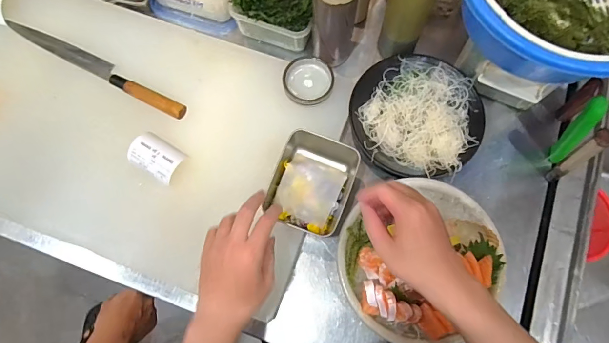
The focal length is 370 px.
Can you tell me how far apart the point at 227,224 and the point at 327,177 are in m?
0.174

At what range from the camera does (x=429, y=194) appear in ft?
1.836

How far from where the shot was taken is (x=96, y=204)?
588 millimetres

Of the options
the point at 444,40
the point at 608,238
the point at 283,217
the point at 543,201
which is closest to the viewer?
the point at 283,217

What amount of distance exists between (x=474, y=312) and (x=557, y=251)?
0.308 metres

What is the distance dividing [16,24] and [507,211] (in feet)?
2.844

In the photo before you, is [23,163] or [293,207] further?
[23,163]

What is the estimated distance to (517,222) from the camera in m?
0.572

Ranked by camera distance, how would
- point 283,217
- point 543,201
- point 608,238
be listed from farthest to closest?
point 608,238 → point 543,201 → point 283,217

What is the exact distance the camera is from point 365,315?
50.0cm

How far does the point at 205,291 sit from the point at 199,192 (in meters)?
0.248

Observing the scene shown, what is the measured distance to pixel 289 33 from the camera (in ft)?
2.005

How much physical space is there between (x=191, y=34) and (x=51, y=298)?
1.180 m

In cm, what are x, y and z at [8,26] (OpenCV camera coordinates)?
(-50.0, -24.5, 64.7)

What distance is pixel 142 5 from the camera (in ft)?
2.199

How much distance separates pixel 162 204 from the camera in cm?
60.0

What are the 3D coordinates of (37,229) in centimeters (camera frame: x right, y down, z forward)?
(-40.4, 8.8, 56.9)

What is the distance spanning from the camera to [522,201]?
581 millimetres

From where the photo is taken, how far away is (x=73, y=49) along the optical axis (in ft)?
2.083

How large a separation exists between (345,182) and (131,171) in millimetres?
343

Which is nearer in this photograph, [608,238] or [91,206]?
[91,206]

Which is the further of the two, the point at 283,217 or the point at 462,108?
the point at 462,108

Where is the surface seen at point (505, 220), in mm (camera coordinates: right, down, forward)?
(314, 77, 577)
